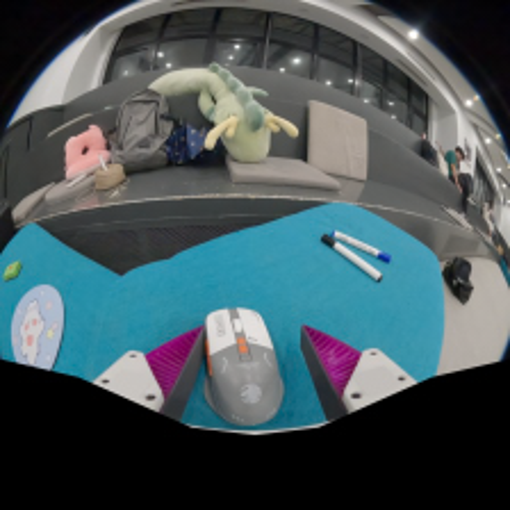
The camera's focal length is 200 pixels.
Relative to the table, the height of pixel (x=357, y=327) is 0 mm.
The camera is 195 mm above the table.
